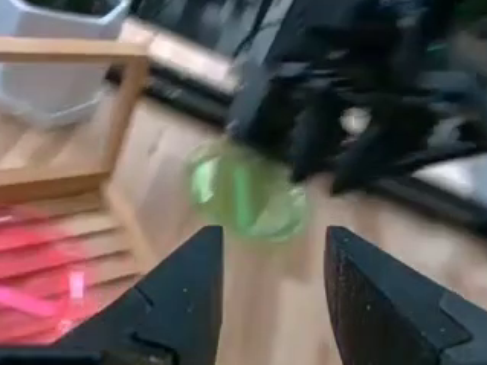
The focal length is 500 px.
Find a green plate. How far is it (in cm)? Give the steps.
Position in the image: (248, 197)
Endpoints: (188, 166), (304, 221)
Size in the image = √((304 − 188)² + (221 − 166)²) = 128 px
Actual size ≈ 15.6 cm
Distance = focal length × actual size / size in the image = 500 × 15.6 / 128 = 60.9 cm
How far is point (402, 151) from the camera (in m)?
0.353
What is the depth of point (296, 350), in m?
0.465
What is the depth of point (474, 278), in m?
0.649
